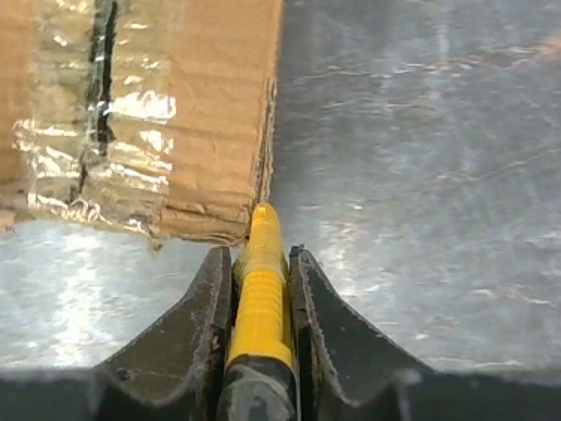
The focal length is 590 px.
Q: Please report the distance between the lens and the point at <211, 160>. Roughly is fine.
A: 19 cm
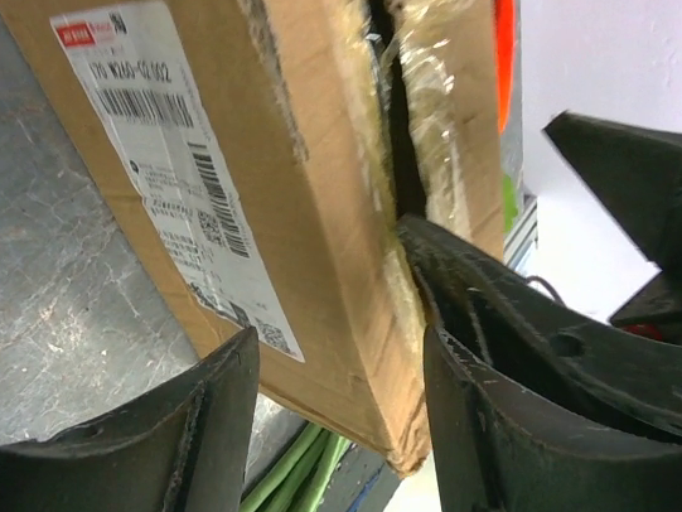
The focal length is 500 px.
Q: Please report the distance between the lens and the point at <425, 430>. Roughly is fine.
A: 20 cm
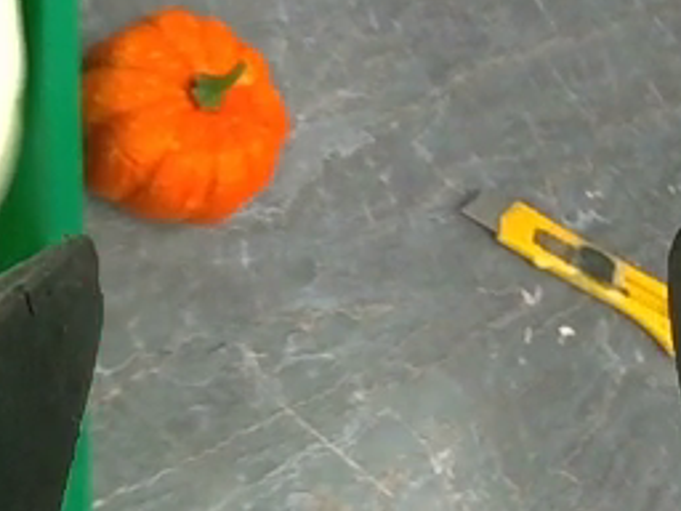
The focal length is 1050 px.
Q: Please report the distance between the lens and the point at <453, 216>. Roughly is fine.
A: 48 cm
